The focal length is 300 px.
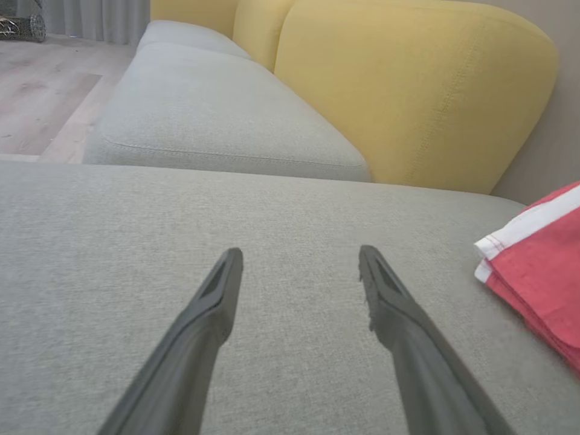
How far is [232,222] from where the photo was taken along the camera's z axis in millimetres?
280

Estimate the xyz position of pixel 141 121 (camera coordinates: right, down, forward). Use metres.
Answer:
(-0.258, -0.166, 0.523)

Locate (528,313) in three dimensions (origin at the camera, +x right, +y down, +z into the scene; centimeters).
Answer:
(19.9, 8.0, 23.1)

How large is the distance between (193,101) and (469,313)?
2.001ft

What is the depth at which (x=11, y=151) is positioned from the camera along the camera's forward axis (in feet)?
3.235

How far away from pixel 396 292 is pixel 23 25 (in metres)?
3.378

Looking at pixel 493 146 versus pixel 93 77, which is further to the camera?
pixel 93 77

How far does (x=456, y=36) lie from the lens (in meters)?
0.541

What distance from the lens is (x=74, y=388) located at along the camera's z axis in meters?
0.142

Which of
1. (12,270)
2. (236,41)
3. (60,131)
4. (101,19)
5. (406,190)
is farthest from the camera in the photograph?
(101,19)

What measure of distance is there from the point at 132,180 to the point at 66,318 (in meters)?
0.188

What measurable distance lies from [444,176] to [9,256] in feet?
2.310

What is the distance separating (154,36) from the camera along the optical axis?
152.3 centimetres

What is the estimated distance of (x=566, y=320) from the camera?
21.3 cm

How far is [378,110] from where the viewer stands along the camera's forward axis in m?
0.707

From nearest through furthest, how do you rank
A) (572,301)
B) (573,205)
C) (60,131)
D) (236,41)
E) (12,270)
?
(12,270)
(572,301)
(573,205)
(60,131)
(236,41)

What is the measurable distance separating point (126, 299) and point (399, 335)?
0.178m

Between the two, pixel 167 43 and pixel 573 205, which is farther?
pixel 167 43

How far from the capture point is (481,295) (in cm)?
26.5

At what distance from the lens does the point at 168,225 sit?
0.259 meters

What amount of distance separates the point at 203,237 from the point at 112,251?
6.8 centimetres

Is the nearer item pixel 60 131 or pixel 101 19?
pixel 60 131

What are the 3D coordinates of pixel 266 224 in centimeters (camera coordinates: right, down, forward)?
(-2.3, 0.7, 29.0)
